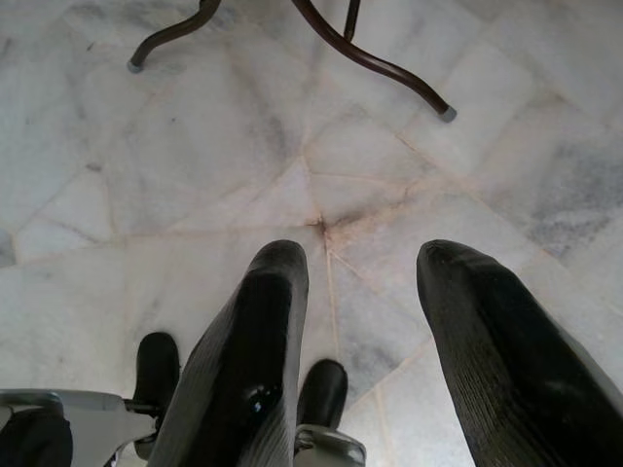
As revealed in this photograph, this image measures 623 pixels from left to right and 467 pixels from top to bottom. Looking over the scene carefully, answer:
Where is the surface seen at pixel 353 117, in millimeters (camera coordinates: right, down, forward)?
(80, -213, 740)

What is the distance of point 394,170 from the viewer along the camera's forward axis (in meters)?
0.708

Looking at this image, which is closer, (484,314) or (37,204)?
(484,314)

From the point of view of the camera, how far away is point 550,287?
0.644 metres

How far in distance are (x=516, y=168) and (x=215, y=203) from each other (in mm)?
543

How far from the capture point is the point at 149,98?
0.801m

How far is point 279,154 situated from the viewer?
0.735 meters

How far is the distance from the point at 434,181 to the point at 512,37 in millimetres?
367

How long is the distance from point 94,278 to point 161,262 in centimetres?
12.6

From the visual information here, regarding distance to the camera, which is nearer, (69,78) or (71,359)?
(71,359)

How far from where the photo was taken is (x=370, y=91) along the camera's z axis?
2.459ft

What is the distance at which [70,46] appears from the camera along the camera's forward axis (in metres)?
0.863

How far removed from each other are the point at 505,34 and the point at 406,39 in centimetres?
20.5

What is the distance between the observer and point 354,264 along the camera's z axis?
26.53 inches

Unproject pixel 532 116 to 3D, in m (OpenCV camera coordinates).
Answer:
(0.408, -0.211, 0.720)

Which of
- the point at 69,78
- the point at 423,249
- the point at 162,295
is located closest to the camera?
the point at 423,249

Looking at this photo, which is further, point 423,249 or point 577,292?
point 577,292

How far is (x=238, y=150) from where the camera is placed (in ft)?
2.445

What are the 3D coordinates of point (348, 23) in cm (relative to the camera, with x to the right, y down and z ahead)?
(6.1, -33.6, 63.6)

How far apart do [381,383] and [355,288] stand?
15.5 cm

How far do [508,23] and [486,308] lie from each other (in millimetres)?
933

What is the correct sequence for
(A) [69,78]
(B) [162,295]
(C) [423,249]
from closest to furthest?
1. (C) [423,249]
2. (B) [162,295]
3. (A) [69,78]

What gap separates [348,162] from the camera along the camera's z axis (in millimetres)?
719
